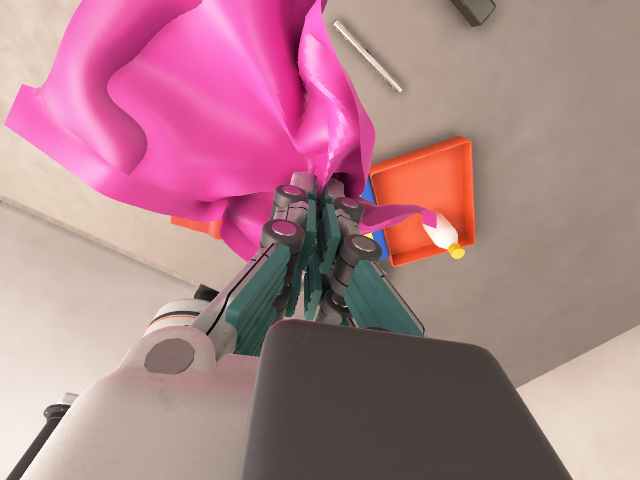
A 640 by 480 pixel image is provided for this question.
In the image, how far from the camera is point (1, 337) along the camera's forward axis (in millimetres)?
1148

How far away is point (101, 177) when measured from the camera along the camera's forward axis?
115mm

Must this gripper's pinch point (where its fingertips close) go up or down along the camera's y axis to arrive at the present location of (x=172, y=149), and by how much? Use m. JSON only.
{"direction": "up", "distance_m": 0.033}

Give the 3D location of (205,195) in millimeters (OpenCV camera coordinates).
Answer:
(-64, -25, 153)

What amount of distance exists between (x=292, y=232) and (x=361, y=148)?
0.06m

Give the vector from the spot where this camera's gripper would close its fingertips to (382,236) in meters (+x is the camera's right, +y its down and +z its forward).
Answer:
(0.160, -0.002, 0.530)

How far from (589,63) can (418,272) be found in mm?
580

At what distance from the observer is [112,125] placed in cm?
10.7

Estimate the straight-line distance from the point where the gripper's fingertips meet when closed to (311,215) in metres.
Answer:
0.04

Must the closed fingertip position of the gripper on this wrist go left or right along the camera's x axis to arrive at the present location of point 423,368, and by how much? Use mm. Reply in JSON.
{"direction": "right", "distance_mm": 18}

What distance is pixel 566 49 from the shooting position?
1.746 feet

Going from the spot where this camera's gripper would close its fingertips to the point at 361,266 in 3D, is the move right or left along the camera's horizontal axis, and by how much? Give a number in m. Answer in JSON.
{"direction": "right", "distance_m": 0.019}

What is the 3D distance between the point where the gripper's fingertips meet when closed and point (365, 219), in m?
0.04

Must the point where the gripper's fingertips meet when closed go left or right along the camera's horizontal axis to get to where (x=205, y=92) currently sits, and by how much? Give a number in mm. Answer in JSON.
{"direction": "left", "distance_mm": 45}

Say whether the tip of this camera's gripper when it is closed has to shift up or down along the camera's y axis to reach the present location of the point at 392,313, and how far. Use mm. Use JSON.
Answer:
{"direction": "down", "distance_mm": 27}

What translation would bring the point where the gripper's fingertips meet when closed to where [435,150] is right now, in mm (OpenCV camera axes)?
(251, -183, 433)

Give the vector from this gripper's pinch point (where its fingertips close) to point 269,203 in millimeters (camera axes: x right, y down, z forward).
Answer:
(-27, -17, 30)

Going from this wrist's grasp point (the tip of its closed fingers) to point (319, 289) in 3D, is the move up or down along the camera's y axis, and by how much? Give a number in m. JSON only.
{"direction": "down", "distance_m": 0.028}

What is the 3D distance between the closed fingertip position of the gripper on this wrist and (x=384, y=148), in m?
0.54

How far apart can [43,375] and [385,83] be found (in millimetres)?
1663
